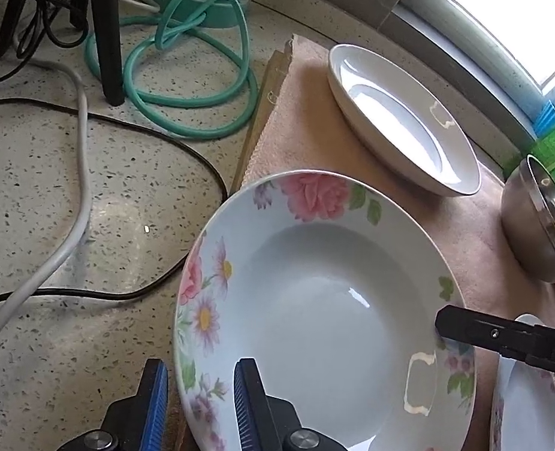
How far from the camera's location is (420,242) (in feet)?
0.69

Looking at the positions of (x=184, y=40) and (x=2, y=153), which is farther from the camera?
(x=184, y=40)

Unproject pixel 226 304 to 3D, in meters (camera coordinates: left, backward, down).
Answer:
(0.021, -0.146, 0.032)

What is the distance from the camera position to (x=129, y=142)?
224 mm

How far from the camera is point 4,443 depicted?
0.358 ft

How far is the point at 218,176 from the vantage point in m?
0.24

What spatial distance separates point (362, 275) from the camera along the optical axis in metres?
0.21

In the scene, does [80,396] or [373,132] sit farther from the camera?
[373,132]

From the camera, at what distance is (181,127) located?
23.9 centimetres

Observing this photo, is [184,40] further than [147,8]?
Yes

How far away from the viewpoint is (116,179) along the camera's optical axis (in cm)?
20.6

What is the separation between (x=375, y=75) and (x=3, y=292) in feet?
1.19

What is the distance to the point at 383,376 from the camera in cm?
18.6

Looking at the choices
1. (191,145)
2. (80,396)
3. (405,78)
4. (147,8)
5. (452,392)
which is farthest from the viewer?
(405,78)

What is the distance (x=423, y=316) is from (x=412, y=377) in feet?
0.12

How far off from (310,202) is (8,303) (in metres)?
0.15

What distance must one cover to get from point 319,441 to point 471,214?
12.58 inches

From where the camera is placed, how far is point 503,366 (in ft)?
0.68

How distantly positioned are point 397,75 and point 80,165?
0.32 m

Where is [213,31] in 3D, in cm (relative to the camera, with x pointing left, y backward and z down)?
(5.6, -34.5, -20.5)

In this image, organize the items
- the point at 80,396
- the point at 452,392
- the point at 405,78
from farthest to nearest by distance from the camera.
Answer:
the point at 405,78
the point at 452,392
the point at 80,396

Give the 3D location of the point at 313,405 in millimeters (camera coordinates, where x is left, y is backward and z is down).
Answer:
(-20, -161, 84)

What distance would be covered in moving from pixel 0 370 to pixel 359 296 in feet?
0.63
